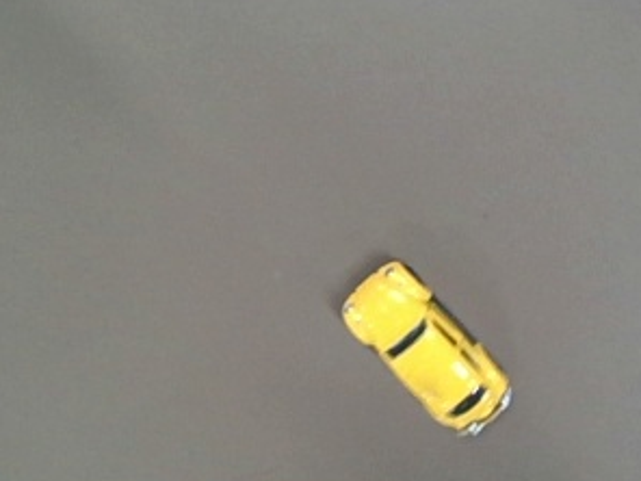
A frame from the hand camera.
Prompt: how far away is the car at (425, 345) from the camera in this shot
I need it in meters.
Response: 0.460 meters.

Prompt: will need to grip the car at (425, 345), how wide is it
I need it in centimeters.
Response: 4.5 centimeters.

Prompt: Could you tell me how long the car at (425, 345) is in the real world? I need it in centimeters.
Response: 11.0 centimeters.

